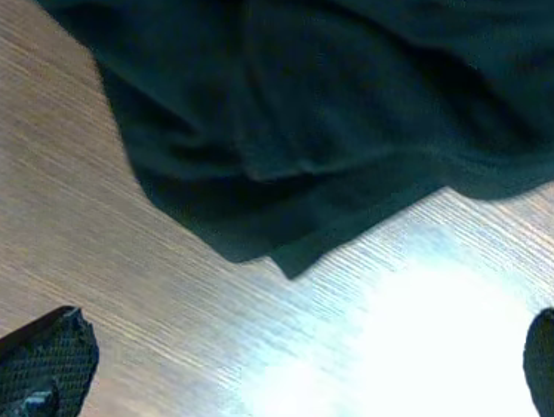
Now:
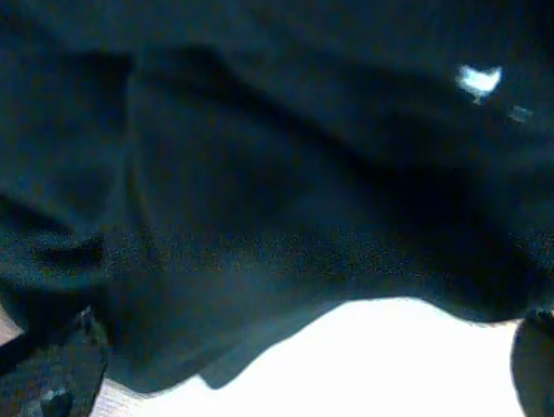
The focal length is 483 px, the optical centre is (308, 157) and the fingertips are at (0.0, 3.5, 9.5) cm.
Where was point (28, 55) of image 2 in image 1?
out of view
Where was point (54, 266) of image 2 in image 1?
[181, 160]
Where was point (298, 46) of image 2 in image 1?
out of view
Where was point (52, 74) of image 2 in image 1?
[188, 11]
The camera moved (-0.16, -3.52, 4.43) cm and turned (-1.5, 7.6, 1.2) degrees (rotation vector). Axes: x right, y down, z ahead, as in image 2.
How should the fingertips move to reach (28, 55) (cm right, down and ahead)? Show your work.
Match in image 1: out of view, so can't triangulate
Depth ≈ 11.7 cm
Right of the camera = (x - centre x) × depth / focal length = (28 - 308) × 11.7 / 483 = -6.8 cm
Down from the camera = (y - centre y) × depth / focal length = (55 - 157) × 11.7 / 483 = -2.5 cm
From the fingertips = (right, down, depth) - fingertips = (-6.8, -2.5, 11.7) - (0.0, 3.5, 9.5) = (-6.8, -6.0, 2.2) cm
If I closed now, would that point be between the fingertips? no
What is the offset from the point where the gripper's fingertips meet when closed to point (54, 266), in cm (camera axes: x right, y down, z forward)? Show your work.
Match in image 1: (181, 160)
Lens distortion: small
Corrected for the turn = (181, 160) rotated by (1.5, -7.6, -1.2) degrees = (110, 151)
Parallax in y = 151 - 266 = -115 px
Pixels from centre = 151 - 157 = -6 px
Depth = (focal length × move down - pixels from centre × move ahead) / parallax = (483 × (-3.52) - (-6) × 4.43) / (-115) = (-1700.16 - (-26.58)) / (-115) = -1673.58 / (-115) = 14.6 cm
Right of the camera = (x - centre x) × depth / focal length = (54 - 308) × 14.6 / 483 = -7.7 cm
Down from the camera = (y - centre y) × depth / focal length = (266 - 157) × 14.6 / 483 = 3.3 cm
From the fingertips = (right, down, depth) - fingertips = (-7.7, 3.3, 14.6) - (0.0, 3.5, 9.5) = (-7.7, -0.2, 5.1) cm
If I closed now, would that point be between the fingertips? no
